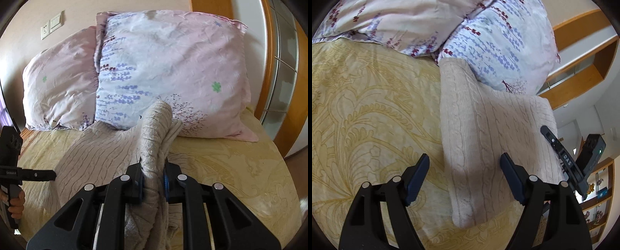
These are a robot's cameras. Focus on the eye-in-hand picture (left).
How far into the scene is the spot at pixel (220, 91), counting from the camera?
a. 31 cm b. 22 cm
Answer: b
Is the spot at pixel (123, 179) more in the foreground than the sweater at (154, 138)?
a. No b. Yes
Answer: b
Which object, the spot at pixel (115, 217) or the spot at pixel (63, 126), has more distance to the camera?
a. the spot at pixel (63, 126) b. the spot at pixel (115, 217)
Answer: a
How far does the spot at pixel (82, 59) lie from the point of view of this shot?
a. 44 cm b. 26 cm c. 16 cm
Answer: b
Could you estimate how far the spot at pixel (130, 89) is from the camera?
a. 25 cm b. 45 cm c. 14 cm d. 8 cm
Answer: a
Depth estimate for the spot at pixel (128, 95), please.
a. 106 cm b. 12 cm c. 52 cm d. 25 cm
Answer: d
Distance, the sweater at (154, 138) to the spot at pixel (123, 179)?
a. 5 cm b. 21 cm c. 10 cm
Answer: a
